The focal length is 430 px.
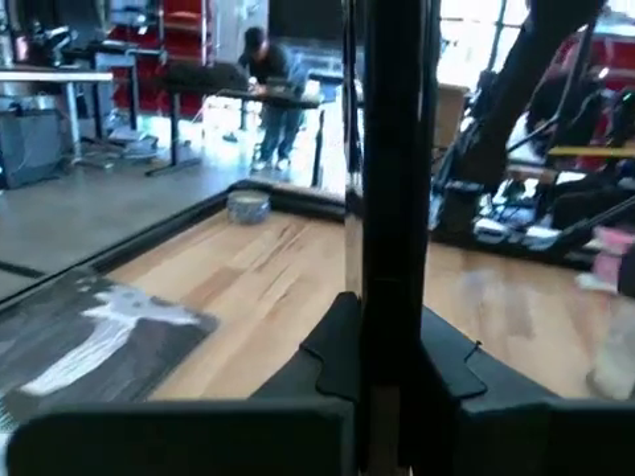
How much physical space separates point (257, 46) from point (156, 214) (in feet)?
5.033

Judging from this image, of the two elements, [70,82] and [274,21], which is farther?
[274,21]

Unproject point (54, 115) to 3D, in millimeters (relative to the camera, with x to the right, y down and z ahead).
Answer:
(-2121, -990, 3556)

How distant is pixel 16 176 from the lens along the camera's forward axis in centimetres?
329.1

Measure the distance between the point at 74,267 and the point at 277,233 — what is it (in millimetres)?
266

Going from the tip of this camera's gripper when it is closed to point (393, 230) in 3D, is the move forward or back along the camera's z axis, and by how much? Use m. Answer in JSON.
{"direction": "back", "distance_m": 0.038}

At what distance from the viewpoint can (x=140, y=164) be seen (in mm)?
4200

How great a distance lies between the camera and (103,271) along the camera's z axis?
46.8cm

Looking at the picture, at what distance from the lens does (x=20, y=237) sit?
252.2 cm

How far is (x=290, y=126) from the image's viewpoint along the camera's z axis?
380.2 centimetres

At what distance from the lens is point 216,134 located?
197.40 inches

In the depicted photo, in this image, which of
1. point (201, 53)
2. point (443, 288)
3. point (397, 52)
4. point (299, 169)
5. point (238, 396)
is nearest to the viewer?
point (397, 52)

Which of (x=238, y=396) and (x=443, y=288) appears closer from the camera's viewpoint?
(x=238, y=396)

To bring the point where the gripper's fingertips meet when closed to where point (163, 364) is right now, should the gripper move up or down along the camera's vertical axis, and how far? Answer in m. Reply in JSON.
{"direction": "down", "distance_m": 0.079}

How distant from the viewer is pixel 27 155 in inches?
132.07

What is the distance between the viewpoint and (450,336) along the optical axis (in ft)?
0.254

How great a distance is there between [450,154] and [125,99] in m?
4.766

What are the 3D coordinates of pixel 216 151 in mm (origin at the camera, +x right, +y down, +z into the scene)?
(-1121, -964, 4837)

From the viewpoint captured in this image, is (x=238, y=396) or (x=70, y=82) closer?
(x=238, y=396)

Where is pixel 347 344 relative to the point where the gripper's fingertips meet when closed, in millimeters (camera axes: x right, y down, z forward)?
(-11, -2, -35)

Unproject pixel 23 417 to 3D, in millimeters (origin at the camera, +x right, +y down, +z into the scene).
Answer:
(-192, 117, 286)

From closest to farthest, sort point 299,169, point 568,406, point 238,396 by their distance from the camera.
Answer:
1. point 568,406
2. point 238,396
3. point 299,169

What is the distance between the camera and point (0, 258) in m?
2.267

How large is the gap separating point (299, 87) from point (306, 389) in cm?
372.6

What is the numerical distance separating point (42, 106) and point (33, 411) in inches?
156.17

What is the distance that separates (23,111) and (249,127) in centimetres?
222.0

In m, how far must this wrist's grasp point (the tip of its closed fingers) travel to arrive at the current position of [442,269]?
0.478
